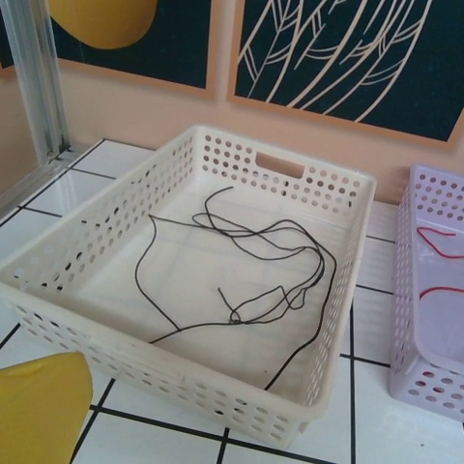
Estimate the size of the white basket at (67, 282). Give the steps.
Physical size ≈ 25.2 cm
Opposite edges: (52, 228), (347, 318)
Size in the image = √((347 - 52)² + (318 - 228)²) = 308 px
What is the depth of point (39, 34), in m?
0.507
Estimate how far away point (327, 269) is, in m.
0.450
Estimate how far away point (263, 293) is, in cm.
40.5
